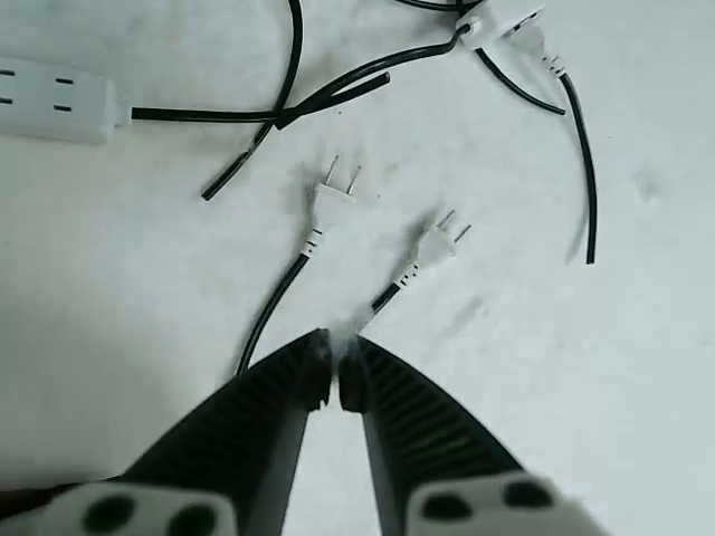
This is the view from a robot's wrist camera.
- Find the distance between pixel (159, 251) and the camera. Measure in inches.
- Estimated at 9.2 in.
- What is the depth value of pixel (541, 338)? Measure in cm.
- About 30.5 cm from the camera.
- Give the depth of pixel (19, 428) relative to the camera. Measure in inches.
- Maybe 8.4 in.
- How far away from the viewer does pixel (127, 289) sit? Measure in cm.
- I'd estimate 23.0 cm.
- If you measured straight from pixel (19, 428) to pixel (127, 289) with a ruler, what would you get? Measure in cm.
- They're about 7.2 cm apart.
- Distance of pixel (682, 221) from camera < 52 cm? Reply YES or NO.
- YES
